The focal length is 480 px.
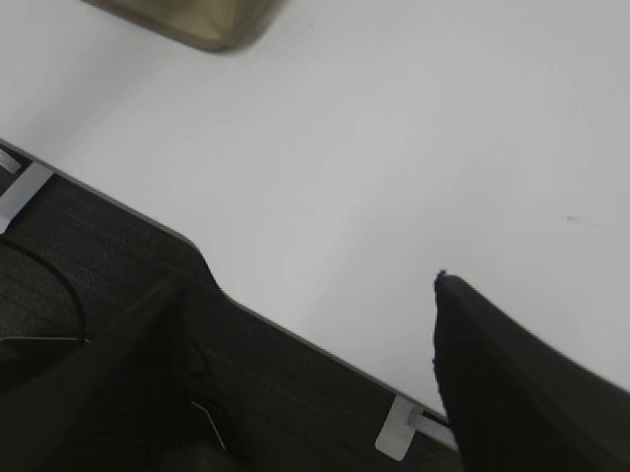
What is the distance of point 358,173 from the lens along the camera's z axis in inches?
13.78

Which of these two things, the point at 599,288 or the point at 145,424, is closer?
the point at 145,424

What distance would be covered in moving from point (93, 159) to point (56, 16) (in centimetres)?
14.4

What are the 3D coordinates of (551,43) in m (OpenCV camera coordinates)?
(0.191, -0.142, 0.397)

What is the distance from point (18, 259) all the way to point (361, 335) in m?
1.064

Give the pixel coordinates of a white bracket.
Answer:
(404, 428)

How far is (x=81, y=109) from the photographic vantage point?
1.207 ft

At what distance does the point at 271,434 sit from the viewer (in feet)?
3.136

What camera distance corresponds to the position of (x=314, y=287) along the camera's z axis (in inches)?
12.47

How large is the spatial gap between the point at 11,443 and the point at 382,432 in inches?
38.30

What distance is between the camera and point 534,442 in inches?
2.76

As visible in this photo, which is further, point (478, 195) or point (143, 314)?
point (478, 195)

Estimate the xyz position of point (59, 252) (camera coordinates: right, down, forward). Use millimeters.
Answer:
(-581, 76, 1098)

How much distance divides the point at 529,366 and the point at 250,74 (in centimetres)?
34.4

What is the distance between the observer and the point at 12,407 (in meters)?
0.070

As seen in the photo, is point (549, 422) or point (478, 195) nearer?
point (549, 422)

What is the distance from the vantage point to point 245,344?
40.09 inches

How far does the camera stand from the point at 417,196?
34.3cm
